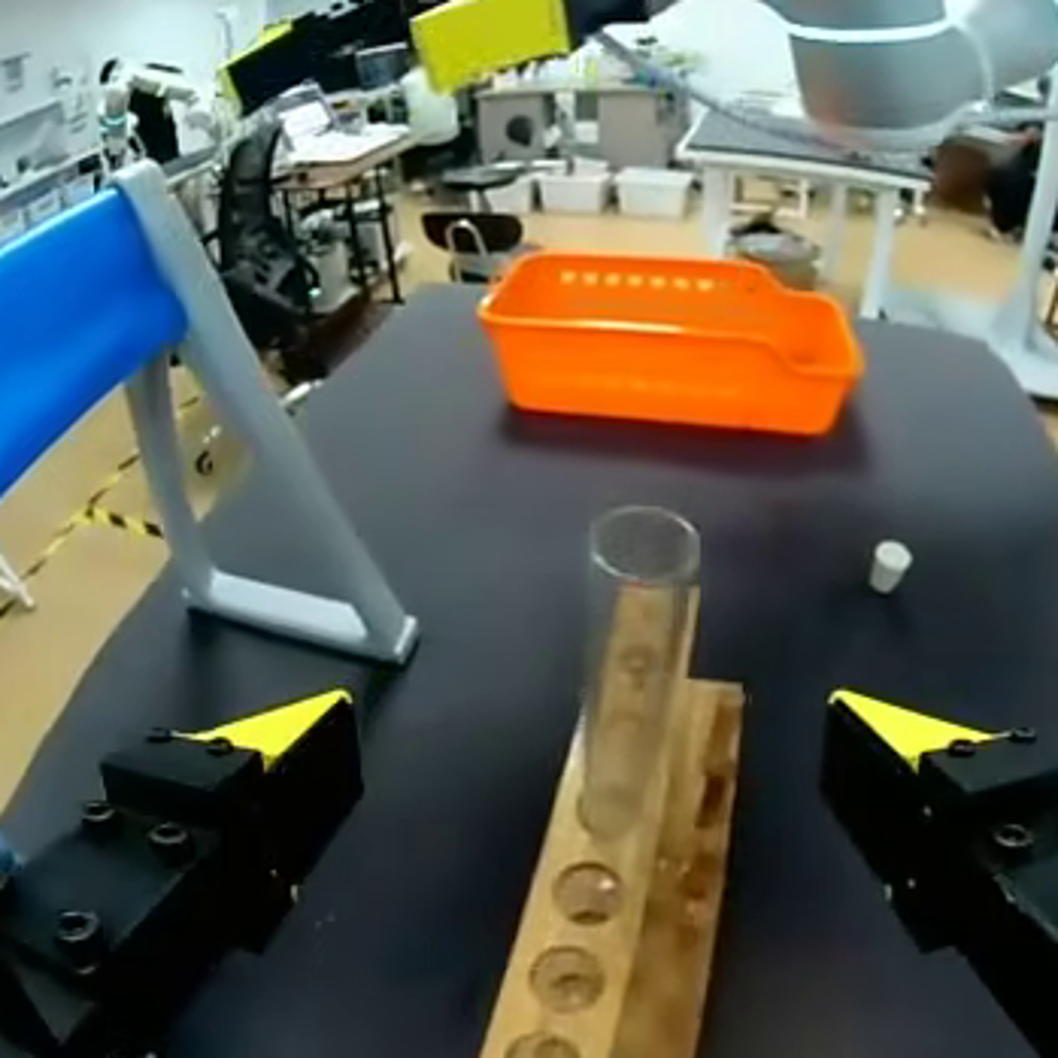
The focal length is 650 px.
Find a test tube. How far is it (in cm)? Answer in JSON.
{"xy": [638, 626], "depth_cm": 12.1}
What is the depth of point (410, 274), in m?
2.874
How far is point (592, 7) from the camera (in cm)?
14.8
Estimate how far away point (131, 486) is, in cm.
169.0
